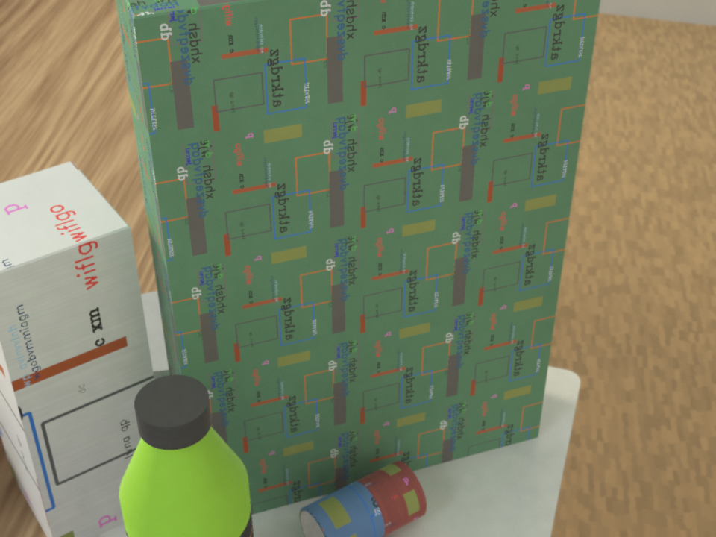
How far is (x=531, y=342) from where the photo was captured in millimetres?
602

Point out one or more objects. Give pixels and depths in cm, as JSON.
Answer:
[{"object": "bottle", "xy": [183, 468], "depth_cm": 44.3}]

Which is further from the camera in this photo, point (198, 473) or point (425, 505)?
point (425, 505)

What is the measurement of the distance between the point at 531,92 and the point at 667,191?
1.954 meters

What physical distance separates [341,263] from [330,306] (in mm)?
26

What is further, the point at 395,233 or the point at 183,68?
the point at 395,233

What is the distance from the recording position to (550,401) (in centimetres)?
67.9

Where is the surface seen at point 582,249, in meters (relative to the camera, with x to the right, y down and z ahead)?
(0.450, -0.038, 2.195)

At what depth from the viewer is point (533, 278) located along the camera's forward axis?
573mm

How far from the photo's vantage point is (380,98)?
476mm

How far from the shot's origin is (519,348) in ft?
1.974

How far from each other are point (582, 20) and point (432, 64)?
73 mm

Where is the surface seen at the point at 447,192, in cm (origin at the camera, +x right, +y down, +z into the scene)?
(4.3, -3.6, 51.9)

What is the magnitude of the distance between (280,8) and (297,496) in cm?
29.0

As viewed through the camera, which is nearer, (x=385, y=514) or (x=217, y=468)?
(x=217, y=468)

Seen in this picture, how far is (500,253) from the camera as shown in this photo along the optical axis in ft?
1.819

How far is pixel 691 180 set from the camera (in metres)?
2.395

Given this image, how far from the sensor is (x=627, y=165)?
244.3 cm
